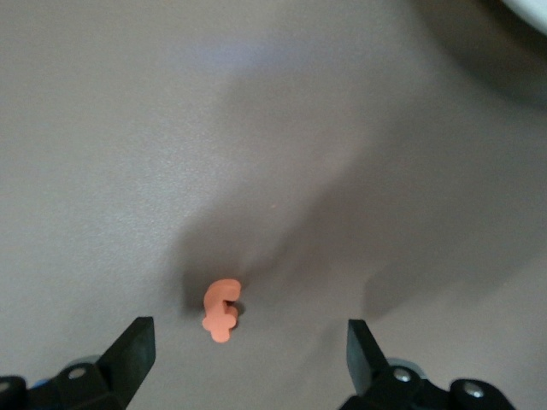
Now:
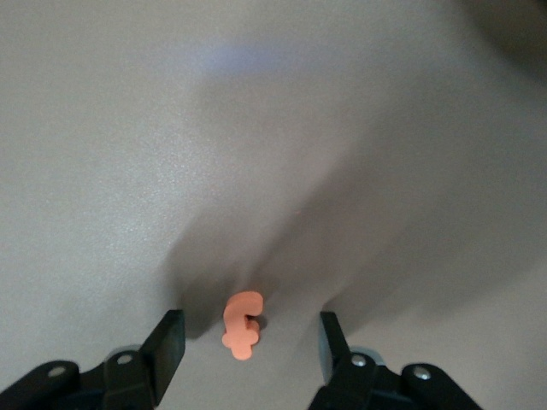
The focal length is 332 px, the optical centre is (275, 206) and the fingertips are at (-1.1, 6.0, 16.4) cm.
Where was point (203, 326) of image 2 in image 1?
[187, 311]
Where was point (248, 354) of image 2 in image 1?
[226, 337]
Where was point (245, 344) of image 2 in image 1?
[224, 328]
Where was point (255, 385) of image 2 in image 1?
[234, 368]
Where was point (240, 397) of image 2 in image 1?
[219, 379]
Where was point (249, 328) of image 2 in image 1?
[227, 312]
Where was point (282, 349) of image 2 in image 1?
[259, 334]
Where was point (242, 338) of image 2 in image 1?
[221, 322]
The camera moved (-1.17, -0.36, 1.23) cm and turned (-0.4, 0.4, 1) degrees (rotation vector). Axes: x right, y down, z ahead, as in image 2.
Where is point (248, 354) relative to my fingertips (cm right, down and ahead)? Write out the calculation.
Same point in image 1: (226, 337)
Lens distortion: small
Corrected for the turn = (226, 337) rotated by (0.4, -0.4, -1) degrees = (226, 335)
Shift in x = 226 - 248 = -22 px
Pixels from centre = 226 - 275 = -49 px
Depth = (focal length · move right - pixels from centre · move ahead) / shift = (332 · (-1.17) - (-49) · 1.23) / (-22) = (-388.44 - (-60.27)) / (-22) = -328.17 / (-22) = 14.9 cm
Right of the camera = (x - centre x) · depth / focal length = (248 - 275) · 14.9 / 332 = -1.2 cm
Down from the camera = (y - centre y) · depth / focal length = (354 - 206) · 14.9 / 332 = 6.6 cm
From the fingertips = (right, down, depth) - fingertips = (-1.2, 6.6, 14.9) - (-1.1, 6.0, 16.4) = (-0.1, 0.6, -1.5) cm
If I closed now, would that point be between the fingertips? yes
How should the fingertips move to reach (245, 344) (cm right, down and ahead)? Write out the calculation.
Same point in image 1: (224, 328)
Lens distortion: small
Corrected for the turn = (224, 328) rotated by (0.4, -0.4, -1) degrees = (224, 326)
Shift in x = 224 - 245 = -21 px
Pixels from centre = 224 - 275 = -51 px
Depth = (focal length · move right - pixels from centre · move ahead) / shift = (332 · (-1.17) - (-51) · 1.23) / (-21) = (-388.44 - (-62.73)) / (-21) = -325.71 / (-21) = 15.5 cm
Right of the camera = (x - centre x) · depth / focal length = (245 - 275) · 15.5 / 332 = -1.4 cm
Down from the camera = (y - centre y) · depth / focal length = (344 - 206) · 15.5 / 332 = 6.4 cm
From the fingertips = (right, down, depth) - fingertips = (-1.4, 6.4, 15.5) - (-1.1, 6.0, 16.4) = (-0.3, 0.4, -0.9) cm
If I closed now, would that point be between the fingertips? yes
